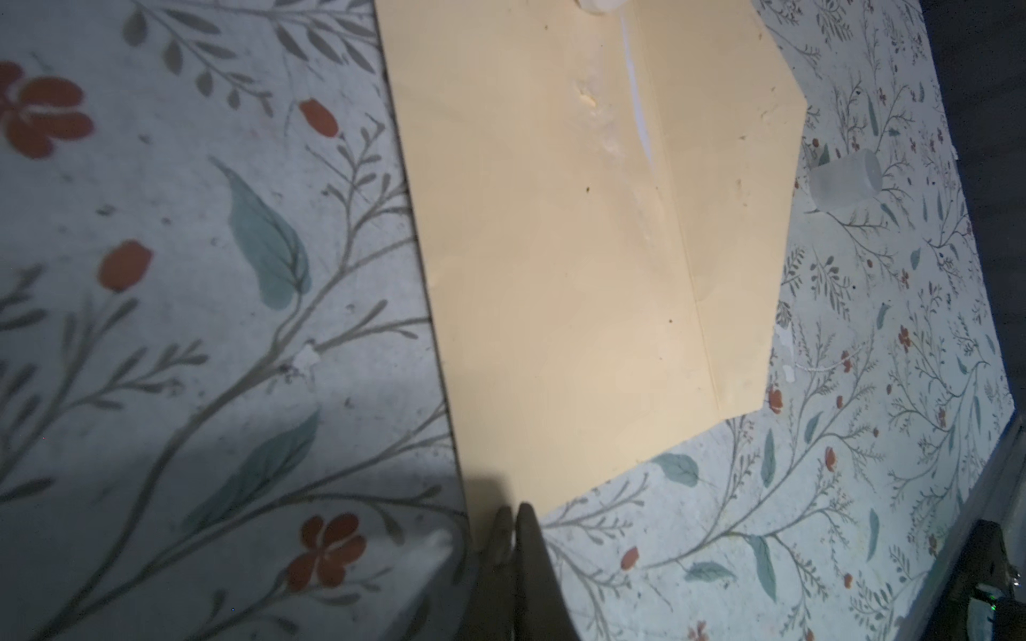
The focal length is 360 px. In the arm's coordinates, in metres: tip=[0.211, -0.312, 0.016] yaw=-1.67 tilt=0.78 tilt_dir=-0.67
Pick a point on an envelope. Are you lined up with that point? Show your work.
Envelope: at (600, 139)
Spot straight below the gripper: (500, 522)
Gap right in the image ≈ 0.037 m
Gap up in the image ≈ 0.116 m
Image right, in the arm's axes = (cos(yaw), sin(yaw)) = (cos(-1.67), sin(-1.67)) = (-0.099, -0.995)
Image up, in the arm's axes = (-sin(yaw), cos(yaw)) = (0.995, -0.099)
Move = gap right × image right + gap up × image up = 0.037 × (-0.099, -0.995) + 0.116 × (0.995, -0.099) = (0.112, -0.048) m
Target = tip + move = (0.211, -0.312) + (0.112, -0.048) = (0.323, -0.360) m
Length of the move = √(0.112² + (-0.048)²) = 0.122 m
Lined up (within 0.02 m)? 0.122 ≥ 0.02, so no
